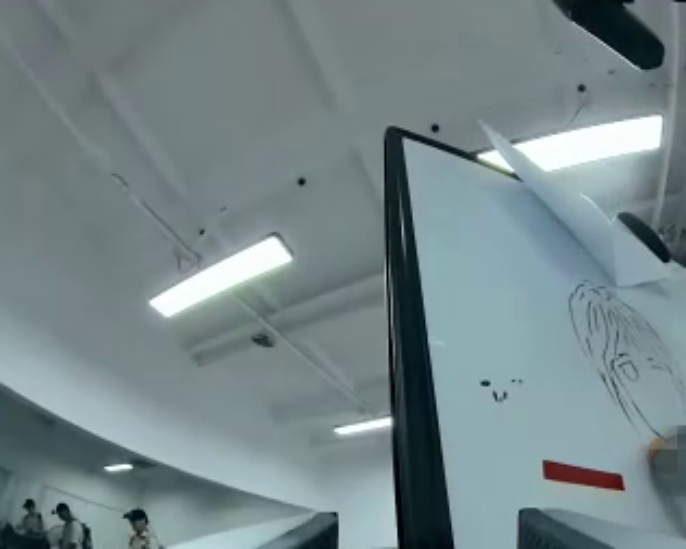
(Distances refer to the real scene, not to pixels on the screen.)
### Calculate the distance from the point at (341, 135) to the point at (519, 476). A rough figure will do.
Approximately 261 cm.

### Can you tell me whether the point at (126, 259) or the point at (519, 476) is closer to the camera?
The point at (519, 476) is in front.

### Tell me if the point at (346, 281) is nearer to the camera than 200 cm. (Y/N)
N

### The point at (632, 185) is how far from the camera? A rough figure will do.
The point at (632, 185) sits about 215 cm away.

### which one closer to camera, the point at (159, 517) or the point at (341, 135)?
Looks like the point at (341, 135).

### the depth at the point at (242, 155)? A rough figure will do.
Close to 266 cm.

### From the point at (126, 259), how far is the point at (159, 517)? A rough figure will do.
Just about 354 cm.

